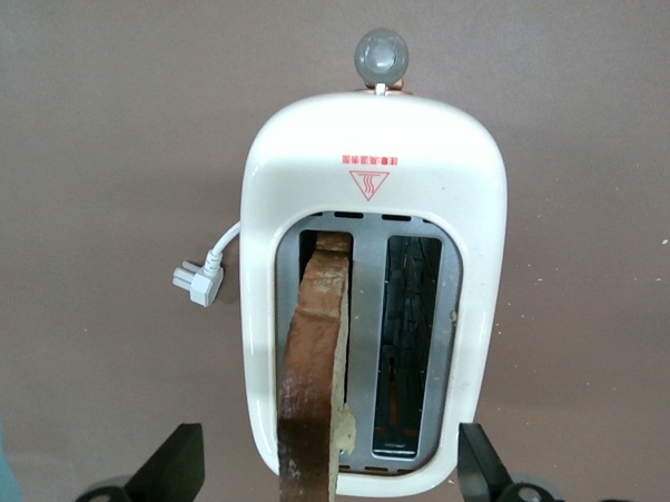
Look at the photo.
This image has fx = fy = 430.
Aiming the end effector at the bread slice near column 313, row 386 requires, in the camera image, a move up.
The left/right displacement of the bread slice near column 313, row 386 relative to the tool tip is 0.5 centimeters to the left.
